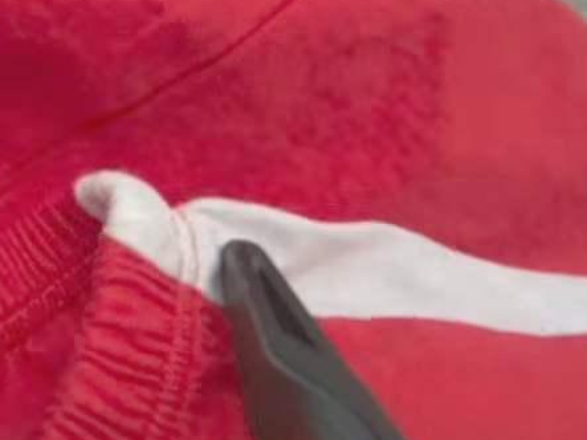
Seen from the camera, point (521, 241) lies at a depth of 0.139 m.
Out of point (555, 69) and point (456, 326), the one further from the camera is point (555, 69).
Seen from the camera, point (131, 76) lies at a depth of 0.114 m.
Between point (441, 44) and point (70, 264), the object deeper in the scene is point (441, 44).
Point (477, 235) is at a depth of 0.136 m.
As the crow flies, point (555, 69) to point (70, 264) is 0.111 m.
